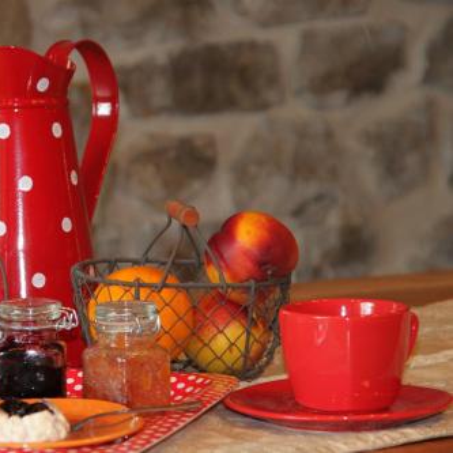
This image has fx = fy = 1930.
how far away is the wire metal basket at (191, 302) from the red ceramic cup at (347, 351)
Measure in m. Number only.
Answer: 0.21
Does the wire metal basket at (191, 302) have a width larger than 0.1 m?
Answer: Yep
How far would I have to move to get from the yellow ceramic plate at (70, 407) to the red polka dot pitcher at (29, 172) in a straight line? Measure in m. Number only.
Answer: 0.36
Tell me if the red ceramic cup at (347, 351) would slide into a 0.15 m opening without touching the sides.
Answer: Yep
